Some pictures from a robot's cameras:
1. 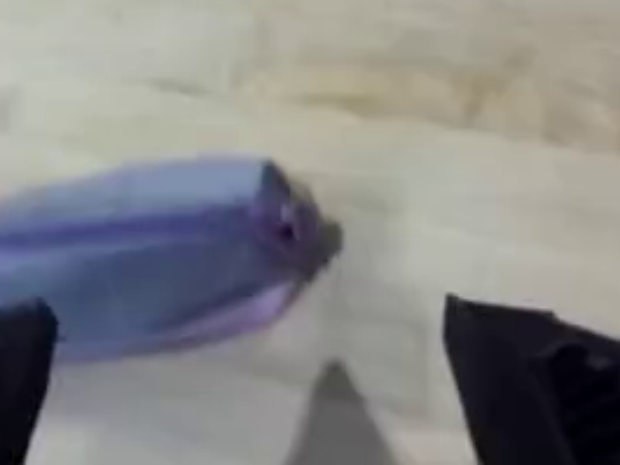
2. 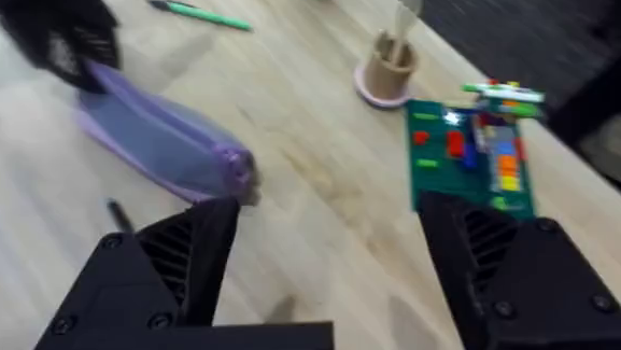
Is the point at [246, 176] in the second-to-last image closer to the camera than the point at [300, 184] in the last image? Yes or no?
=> yes
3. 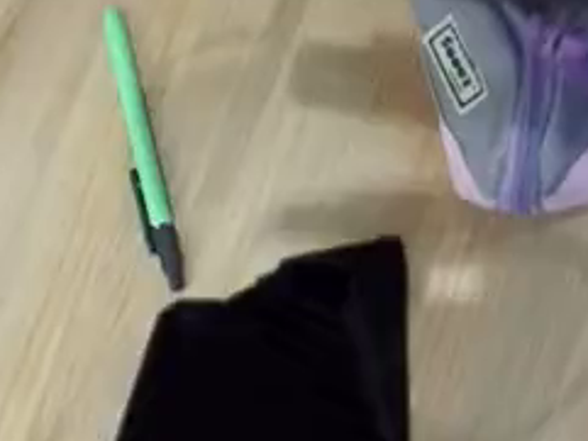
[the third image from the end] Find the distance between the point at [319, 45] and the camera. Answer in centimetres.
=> roughly 43.2cm
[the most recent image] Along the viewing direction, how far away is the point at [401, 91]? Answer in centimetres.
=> roughly 43.1cm
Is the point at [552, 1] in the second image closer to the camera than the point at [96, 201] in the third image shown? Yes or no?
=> no
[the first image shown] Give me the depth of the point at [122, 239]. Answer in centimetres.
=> roughly 33.6cm
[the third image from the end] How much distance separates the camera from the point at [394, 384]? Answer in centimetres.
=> roughly 38.5cm
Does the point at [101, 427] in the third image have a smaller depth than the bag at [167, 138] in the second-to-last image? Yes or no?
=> no
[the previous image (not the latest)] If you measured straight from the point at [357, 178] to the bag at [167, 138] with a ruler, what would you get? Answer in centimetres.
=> roughly 22.3cm
